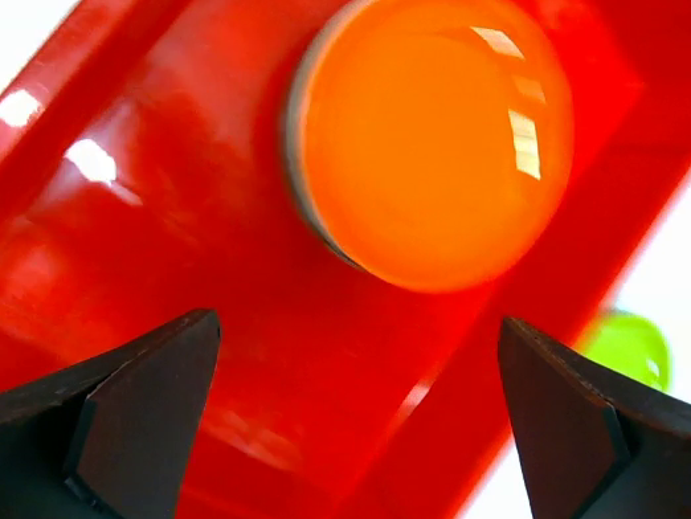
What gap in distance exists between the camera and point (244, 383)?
31.0 centimetres

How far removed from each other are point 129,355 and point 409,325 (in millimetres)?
252

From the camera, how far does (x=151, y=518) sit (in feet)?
0.360

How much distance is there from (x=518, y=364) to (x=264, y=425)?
229mm

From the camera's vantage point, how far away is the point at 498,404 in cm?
30.0

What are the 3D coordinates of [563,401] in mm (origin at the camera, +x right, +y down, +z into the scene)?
(41, 27, 94)

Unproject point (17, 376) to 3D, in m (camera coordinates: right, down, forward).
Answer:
(-0.163, 0.058, 0.266)

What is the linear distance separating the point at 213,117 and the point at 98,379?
0.207 meters

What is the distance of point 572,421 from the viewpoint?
89 millimetres

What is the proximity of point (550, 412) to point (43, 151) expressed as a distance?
0.243m

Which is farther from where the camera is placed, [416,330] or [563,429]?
[416,330]

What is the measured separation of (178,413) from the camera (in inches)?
4.85

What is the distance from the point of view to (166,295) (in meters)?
0.285

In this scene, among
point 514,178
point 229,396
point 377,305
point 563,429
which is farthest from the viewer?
point 377,305

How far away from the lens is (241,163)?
11.27 inches

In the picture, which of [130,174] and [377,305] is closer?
[130,174]

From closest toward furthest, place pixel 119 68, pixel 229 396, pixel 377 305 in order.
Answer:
1. pixel 119 68
2. pixel 229 396
3. pixel 377 305

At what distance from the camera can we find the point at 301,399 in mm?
325

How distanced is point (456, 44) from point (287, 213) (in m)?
0.128

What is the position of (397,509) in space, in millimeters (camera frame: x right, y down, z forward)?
(32, 150, 308)

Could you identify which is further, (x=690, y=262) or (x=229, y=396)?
(x=690, y=262)

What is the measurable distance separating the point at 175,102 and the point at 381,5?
4.45 inches

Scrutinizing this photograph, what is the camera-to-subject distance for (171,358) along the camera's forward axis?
12.0cm
